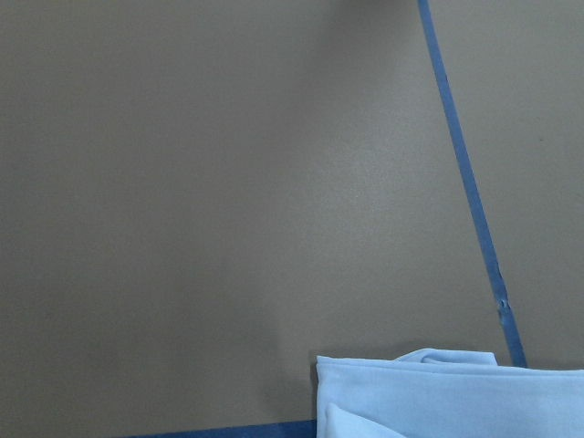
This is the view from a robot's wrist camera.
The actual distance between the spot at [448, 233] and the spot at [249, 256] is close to 5.3 inches.
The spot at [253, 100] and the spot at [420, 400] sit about 8.5 inches from each other.
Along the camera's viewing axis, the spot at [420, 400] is 9.2 inches out.
